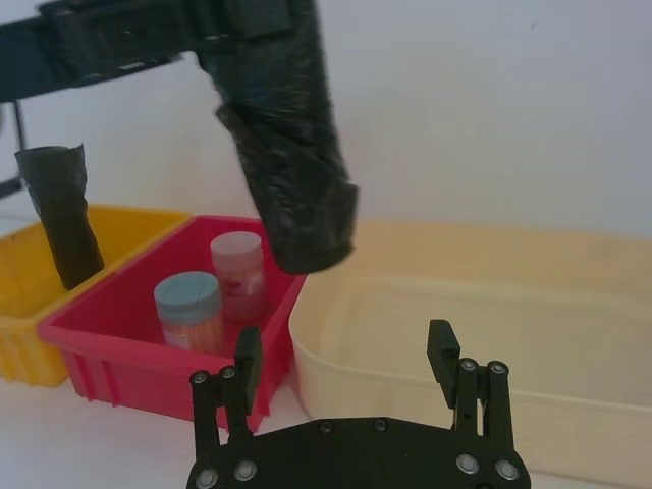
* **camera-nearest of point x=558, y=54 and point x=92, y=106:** point x=558, y=54
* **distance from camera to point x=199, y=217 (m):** 0.497
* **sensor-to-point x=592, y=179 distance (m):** 0.462
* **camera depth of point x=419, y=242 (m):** 0.467
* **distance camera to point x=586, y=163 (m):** 0.457
